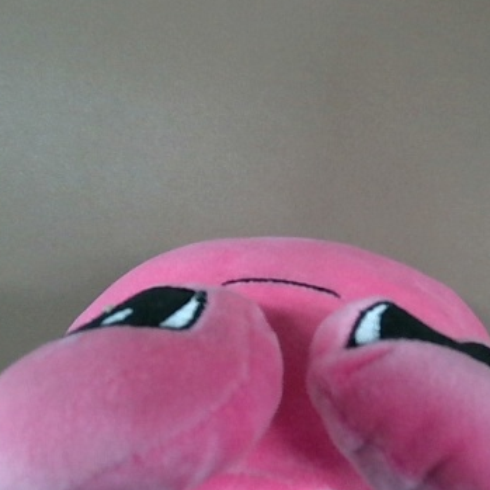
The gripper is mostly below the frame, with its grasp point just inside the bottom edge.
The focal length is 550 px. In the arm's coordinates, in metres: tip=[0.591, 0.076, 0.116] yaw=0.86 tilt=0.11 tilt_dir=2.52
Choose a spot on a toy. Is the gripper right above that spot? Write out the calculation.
Toy: at (292, 407)
Where the gripper would land: (283, 482)
Error right in the image ≈ 0.004 m
Error up in the image ≈ 0.029 m
Image right, in the arm's axes = (cos(yaw), sin(yaw)) = (cos(0.86), sin(0.86)) = (0.652, 0.758)
Image up, in the arm's axes = (-sin(yaw), cos(yaw)) = (-0.758, 0.652)
Move = error right × image right + error up × image up = 0.004 × (0.652, 0.758) + 0.029 × (-0.758, 0.652) = (-0.019, 0.022) m
New position = tip + move = (0.591, 0.076) + (-0.019, 0.022) = (0.572, 0.098) m
Length of the move = √((-0.019)² + 0.022²) = 0.029 m
Lined up (within 0.02 m)? 0.029 ≥ 0.02, so no
